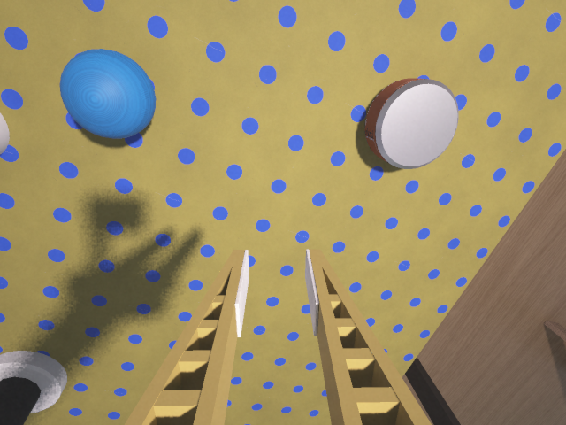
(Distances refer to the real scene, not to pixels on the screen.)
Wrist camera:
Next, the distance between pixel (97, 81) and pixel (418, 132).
11in
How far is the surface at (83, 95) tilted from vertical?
78°
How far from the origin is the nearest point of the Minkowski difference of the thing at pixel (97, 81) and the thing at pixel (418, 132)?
8in
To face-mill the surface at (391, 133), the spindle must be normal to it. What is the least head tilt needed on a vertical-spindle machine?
0°
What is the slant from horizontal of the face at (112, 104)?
22°
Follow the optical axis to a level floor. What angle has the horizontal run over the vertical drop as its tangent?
26°
